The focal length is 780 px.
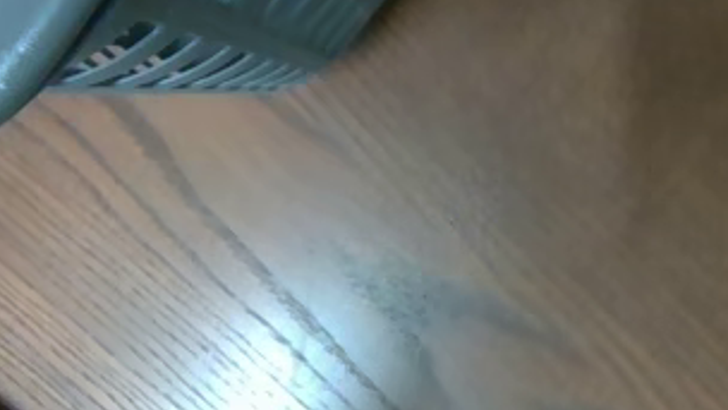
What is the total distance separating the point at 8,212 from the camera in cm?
40.3

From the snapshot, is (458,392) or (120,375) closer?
(458,392)

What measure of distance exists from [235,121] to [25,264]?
12.4cm

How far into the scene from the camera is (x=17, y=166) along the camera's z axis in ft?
1.317

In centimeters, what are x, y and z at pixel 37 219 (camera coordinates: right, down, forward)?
(-15.1, 0.8, 40.1)

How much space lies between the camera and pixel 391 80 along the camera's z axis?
36.7cm

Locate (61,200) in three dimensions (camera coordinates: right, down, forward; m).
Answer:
(-0.139, -0.001, 0.398)

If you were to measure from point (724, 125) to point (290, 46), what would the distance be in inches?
7.96

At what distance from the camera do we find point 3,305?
15.96 inches

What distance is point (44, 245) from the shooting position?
40.1cm

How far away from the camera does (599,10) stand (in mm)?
349

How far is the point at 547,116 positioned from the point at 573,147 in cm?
1.9

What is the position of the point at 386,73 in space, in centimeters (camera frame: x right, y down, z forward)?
(1.2, -6.0, 36.7)

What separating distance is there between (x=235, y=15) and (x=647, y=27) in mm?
219

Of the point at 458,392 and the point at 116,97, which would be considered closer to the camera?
the point at 458,392

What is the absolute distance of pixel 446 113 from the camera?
0.363m

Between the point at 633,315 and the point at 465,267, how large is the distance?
0.082 m

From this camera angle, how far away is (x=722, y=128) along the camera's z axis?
34.0 centimetres

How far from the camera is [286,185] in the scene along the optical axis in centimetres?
37.8

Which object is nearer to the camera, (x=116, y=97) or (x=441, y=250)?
(x=441, y=250)

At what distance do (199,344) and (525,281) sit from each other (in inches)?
6.26
